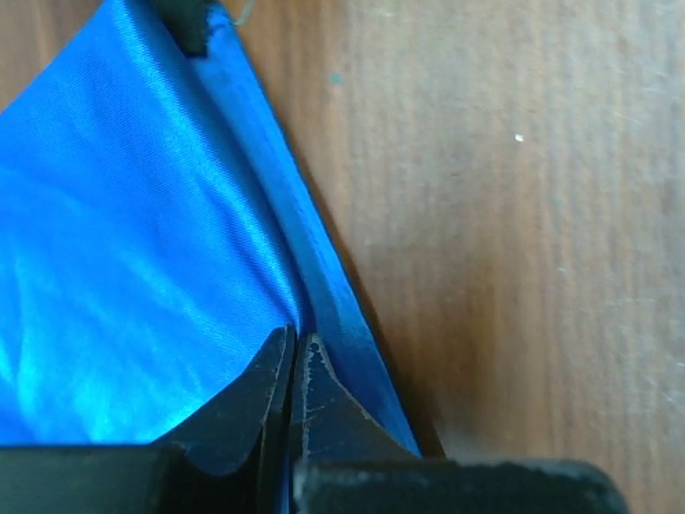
The camera is separated from the spot at 521,429 by 15 cm.
The range from the camera to the spot at 127,440 is 18 cm.
The range from the camera to the spot at 148,353 is 17 cm.
